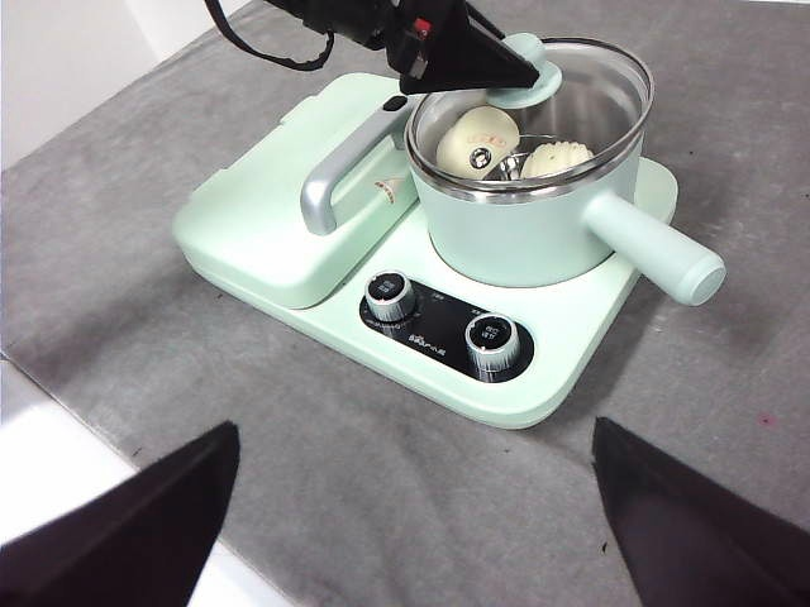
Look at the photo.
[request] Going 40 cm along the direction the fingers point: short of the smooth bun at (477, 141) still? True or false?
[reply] false
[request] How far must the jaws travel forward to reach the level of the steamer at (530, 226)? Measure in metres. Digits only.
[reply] 0.240
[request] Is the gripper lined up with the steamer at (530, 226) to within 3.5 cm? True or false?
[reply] false
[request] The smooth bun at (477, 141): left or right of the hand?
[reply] right
